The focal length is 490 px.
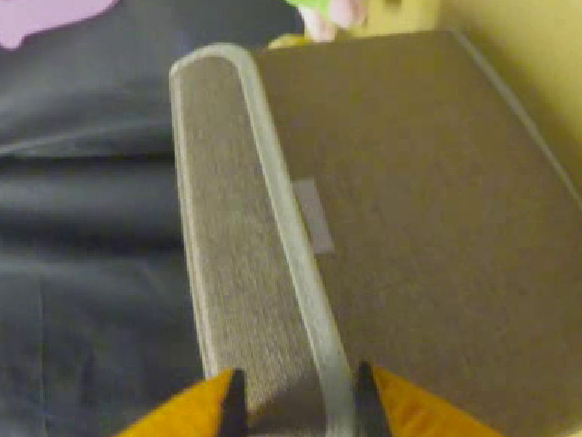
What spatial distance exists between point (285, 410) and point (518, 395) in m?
0.084

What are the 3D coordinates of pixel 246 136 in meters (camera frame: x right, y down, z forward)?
(-0.020, -0.040, 0.209)

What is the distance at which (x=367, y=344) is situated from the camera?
0.163 metres

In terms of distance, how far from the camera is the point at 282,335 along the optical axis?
15.8 cm

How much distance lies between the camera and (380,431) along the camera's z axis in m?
0.108

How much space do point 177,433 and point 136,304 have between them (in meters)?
0.849

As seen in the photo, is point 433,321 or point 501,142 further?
point 501,142

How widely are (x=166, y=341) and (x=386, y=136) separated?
0.777 m

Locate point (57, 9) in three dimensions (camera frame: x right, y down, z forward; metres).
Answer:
(-0.419, -0.415, 0.725)

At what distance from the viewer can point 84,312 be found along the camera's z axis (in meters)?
0.896

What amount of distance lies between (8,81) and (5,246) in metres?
0.400

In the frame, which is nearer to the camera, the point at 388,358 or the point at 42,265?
the point at 388,358

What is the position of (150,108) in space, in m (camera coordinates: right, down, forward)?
(-0.299, -0.263, 0.984)

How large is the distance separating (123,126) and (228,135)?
35.17 inches

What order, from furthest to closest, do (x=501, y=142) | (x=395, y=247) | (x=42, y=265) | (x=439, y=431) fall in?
1. (x=42, y=265)
2. (x=501, y=142)
3. (x=395, y=247)
4. (x=439, y=431)

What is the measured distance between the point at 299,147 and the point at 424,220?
65 mm

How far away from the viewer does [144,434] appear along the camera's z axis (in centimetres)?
10.6

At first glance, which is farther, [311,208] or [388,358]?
[311,208]

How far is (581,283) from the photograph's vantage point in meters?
0.181

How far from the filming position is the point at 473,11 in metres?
0.270

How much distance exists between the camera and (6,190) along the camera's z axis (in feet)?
3.180

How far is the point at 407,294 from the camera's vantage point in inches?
6.90

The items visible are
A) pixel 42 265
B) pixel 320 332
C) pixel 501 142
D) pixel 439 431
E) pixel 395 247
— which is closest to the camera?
pixel 439 431
